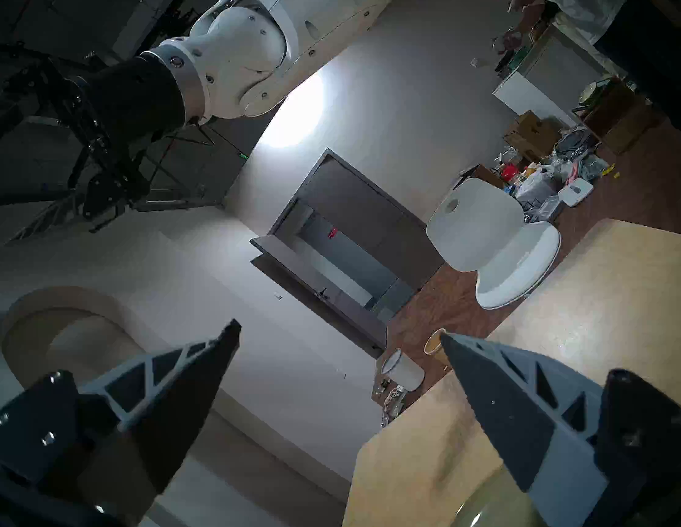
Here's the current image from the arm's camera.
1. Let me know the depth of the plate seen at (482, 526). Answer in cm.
22.5
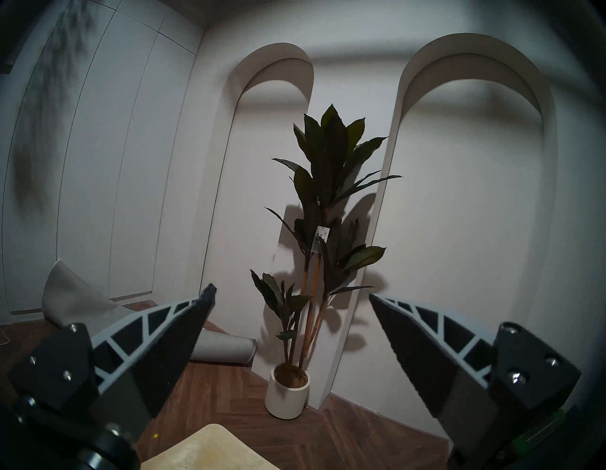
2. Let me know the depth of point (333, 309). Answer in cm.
120.1
